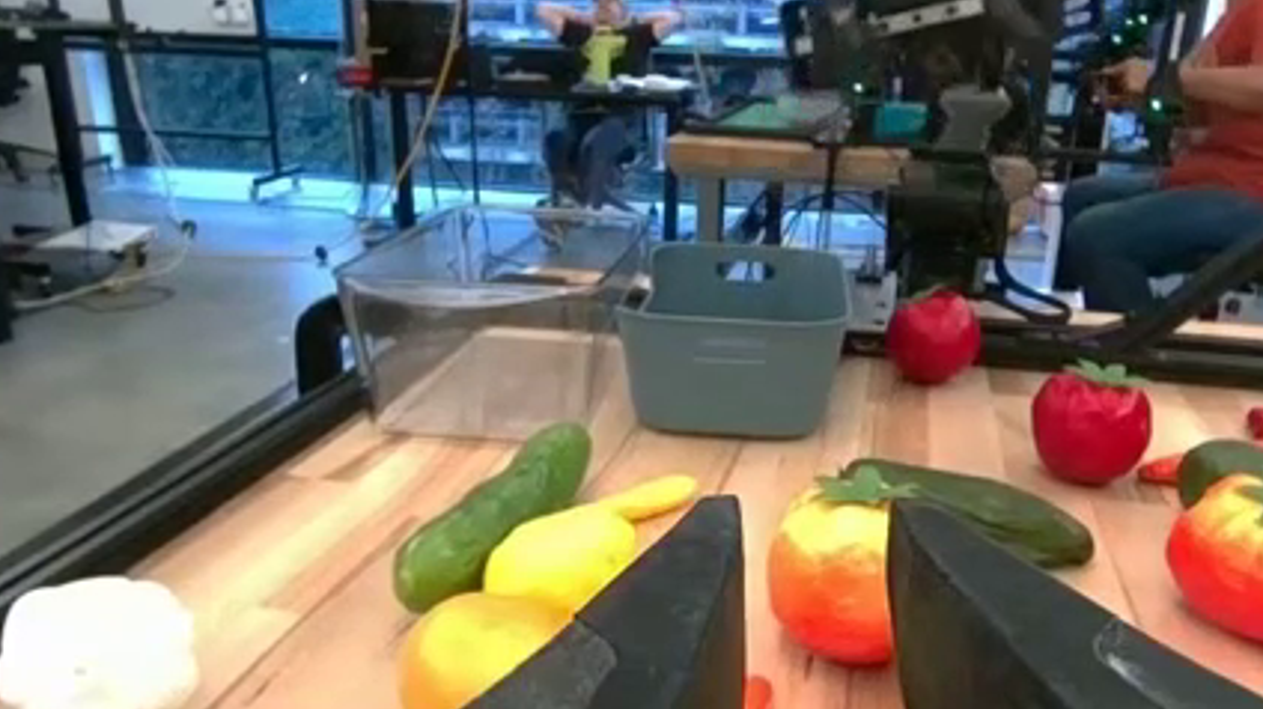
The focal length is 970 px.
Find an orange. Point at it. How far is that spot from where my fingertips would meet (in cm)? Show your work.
Where the fingertips would meet: pixel (817, 549), depth ≈ 11.0 cm
Orange: pixel (484, 633), depth ≈ 31.5 cm
Forward = object depth − fingertip depth = 31.5 − 11.0 = 20.5 cm
Right of the fingertips ≈ -9.0 cm
Down from the fingertips ≈ 6.3 cm
Straight-line distance = √(forward² + right² + down²) = √(20.5² + (-9.0)² + 6.3²) = 23.3 cm
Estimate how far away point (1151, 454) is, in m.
0.599
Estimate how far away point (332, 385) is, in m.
0.609
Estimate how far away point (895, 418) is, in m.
0.636
